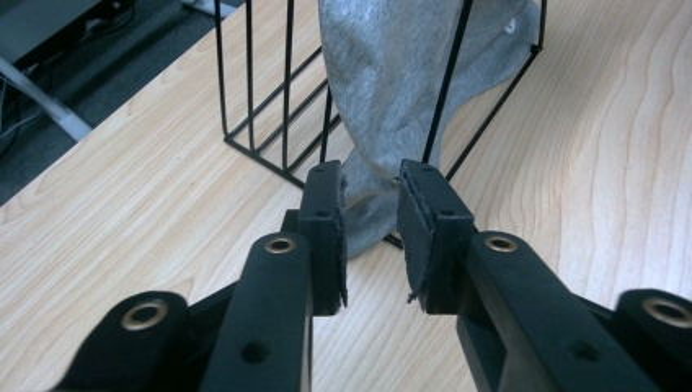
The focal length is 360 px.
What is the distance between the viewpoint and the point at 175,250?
0.23m

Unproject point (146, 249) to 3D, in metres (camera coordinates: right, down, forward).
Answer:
(-0.134, 0.035, 0.236)

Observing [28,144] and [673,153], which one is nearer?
[673,153]

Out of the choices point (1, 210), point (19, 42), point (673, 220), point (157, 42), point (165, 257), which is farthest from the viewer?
point (157, 42)

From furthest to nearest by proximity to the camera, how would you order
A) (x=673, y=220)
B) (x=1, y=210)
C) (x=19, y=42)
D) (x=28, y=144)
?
1. (x=28, y=144)
2. (x=19, y=42)
3. (x=1, y=210)
4. (x=673, y=220)

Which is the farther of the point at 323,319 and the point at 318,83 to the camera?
the point at 318,83

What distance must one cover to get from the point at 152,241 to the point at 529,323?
24.3 centimetres

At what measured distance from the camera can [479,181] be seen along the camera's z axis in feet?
0.72

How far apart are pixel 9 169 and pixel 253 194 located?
154.5 cm

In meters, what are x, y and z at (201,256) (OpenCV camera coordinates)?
(-0.093, 0.038, 0.227)

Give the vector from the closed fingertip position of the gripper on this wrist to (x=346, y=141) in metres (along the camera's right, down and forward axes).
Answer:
(-0.009, -0.041, 0.144)

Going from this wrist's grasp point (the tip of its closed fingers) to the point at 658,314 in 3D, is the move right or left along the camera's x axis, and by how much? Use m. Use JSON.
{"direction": "right", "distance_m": 0.043}

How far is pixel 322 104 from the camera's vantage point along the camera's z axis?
276 millimetres

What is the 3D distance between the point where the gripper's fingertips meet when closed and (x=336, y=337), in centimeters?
10.6

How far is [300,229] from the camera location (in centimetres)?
8.2

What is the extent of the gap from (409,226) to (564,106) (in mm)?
203

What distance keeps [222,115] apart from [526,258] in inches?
9.94

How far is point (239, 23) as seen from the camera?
35.2 centimetres

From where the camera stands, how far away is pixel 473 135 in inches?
9.41

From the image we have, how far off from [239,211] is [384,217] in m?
0.10

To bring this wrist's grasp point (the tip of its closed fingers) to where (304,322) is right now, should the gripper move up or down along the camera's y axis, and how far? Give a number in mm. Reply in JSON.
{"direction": "down", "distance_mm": 18}

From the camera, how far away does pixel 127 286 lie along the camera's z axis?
0.22 meters

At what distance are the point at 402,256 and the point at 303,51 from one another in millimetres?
209

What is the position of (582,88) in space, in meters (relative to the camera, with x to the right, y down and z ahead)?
(0.165, -0.074, 0.244)

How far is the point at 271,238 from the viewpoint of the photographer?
0.256 ft

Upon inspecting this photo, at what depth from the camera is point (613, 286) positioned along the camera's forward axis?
0.18m

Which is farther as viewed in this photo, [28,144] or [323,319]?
[28,144]
